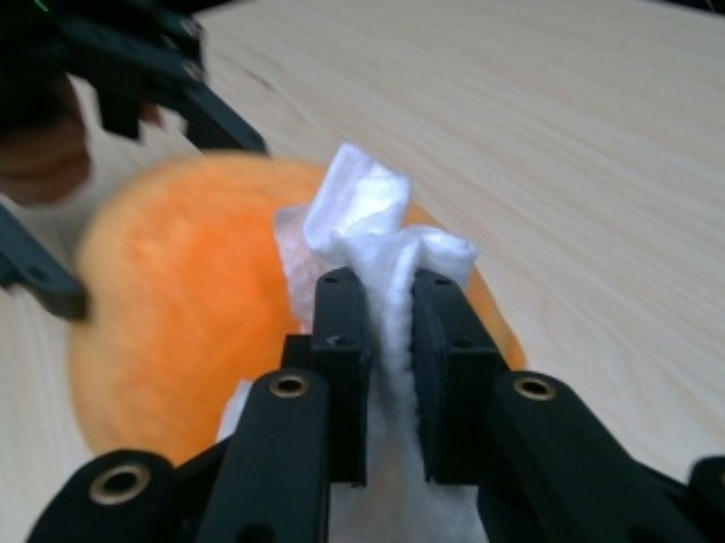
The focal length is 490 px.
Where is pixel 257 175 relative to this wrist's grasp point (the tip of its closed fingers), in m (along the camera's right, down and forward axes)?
(-0.032, -0.034, 0.025)

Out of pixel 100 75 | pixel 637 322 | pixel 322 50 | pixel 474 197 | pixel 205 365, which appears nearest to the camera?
pixel 205 365

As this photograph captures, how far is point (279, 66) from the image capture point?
404mm

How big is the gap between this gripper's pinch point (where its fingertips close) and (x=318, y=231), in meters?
0.021

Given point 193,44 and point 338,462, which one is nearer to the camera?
point 338,462

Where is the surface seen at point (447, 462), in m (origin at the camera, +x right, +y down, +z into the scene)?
(0.013, 0.030, 0.077)

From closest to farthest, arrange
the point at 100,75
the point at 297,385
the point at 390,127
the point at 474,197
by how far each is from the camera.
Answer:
the point at 297,385, the point at 100,75, the point at 474,197, the point at 390,127

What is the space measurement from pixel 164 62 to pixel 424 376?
0.489ft

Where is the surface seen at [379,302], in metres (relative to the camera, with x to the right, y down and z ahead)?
(0.003, 0.006, 0.098)

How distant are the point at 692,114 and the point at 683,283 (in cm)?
15.6

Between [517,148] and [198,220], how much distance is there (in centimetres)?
23.6

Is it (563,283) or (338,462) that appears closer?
(338,462)

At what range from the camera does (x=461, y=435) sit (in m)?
0.076

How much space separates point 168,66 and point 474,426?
0.158m

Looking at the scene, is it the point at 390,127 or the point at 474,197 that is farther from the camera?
the point at 390,127

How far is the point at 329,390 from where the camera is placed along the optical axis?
0.221 feet

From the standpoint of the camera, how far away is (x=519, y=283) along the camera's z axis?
0.759 ft

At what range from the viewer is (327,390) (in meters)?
0.067

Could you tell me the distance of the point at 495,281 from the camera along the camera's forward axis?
0.233 m

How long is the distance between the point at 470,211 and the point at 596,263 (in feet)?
0.219

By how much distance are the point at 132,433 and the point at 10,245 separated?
2.53 inches

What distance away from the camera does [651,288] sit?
0.226 meters

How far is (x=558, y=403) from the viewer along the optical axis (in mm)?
65

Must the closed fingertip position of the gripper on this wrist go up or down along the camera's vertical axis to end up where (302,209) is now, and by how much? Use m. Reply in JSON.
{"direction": "up", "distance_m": 0.022}

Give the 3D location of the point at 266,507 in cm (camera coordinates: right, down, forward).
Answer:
(-0.9, 2.3, 4.7)

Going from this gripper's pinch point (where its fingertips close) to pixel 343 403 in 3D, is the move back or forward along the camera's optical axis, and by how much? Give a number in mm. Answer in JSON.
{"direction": "back", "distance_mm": 39}

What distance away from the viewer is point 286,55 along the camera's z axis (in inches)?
16.44
